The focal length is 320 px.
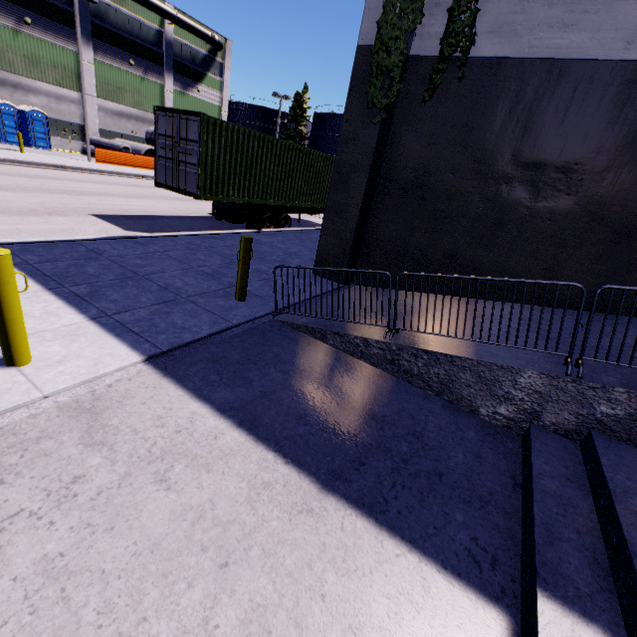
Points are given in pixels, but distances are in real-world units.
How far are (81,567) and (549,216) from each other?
789 centimetres

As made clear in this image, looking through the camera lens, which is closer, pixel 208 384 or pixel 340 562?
pixel 340 562

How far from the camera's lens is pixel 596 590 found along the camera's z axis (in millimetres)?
2182

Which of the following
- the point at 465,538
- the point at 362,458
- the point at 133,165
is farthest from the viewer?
the point at 133,165

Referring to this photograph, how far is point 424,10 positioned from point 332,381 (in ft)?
24.2

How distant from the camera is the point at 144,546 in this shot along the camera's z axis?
2102 millimetres

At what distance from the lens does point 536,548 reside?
2.38 metres

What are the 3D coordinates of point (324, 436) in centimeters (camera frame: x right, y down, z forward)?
(7, 123, 331)

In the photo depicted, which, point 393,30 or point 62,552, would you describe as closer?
point 62,552

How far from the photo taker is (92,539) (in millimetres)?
2080

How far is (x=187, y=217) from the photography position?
1344 centimetres

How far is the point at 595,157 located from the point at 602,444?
4964 mm

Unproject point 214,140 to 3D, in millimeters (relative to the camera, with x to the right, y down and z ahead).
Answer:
(-3212, -5487, 9836)

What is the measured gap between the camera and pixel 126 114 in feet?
107

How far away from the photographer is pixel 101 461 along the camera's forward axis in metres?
2.58

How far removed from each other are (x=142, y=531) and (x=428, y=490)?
2.36m

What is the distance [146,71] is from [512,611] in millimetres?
45036

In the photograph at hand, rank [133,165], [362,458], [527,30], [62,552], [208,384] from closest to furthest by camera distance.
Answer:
1. [62,552]
2. [362,458]
3. [208,384]
4. [527,30]
5. [133,165]

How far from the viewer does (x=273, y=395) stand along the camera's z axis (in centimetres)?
374

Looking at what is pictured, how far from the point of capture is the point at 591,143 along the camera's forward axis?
547 centimetres

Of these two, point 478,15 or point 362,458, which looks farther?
point 478,15

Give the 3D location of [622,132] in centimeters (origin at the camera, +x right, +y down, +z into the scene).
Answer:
(501, -306, 525)

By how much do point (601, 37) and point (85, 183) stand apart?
19876 millimetres
